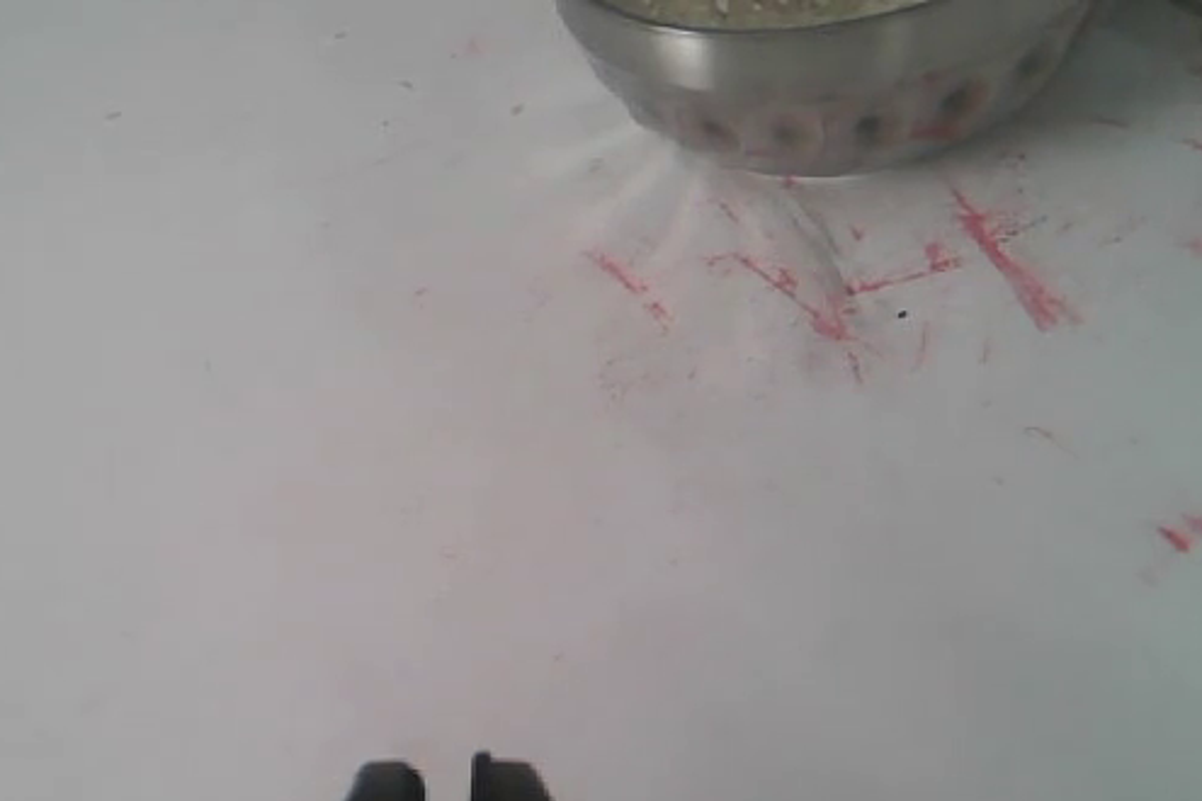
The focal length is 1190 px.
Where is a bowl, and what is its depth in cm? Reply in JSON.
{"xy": [821, 83], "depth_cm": 30.8}
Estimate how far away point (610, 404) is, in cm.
35.5
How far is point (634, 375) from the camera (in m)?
0.358
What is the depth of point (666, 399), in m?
0.350
